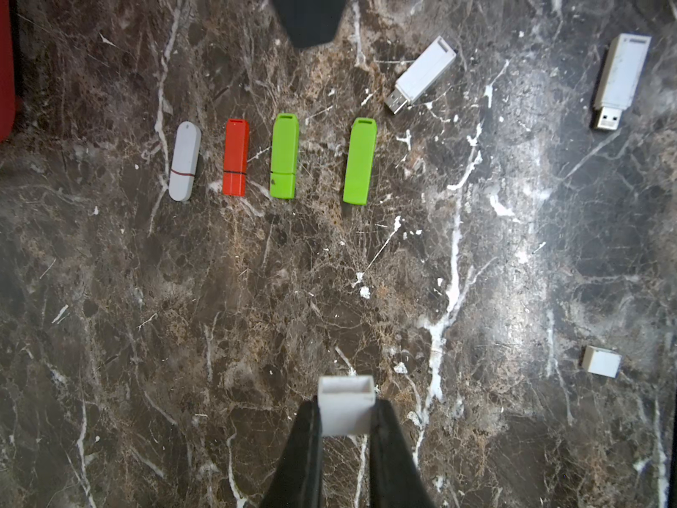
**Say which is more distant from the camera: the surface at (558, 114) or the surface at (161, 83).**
the surface at (161, 83)

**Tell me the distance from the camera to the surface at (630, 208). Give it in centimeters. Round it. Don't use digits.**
nineteen centimetres

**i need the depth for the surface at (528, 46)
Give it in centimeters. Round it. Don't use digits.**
nineteen centimetres

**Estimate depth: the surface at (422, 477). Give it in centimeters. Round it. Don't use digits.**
twenty-three centimetres

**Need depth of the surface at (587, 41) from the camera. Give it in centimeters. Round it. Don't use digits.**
nineteen centimetres

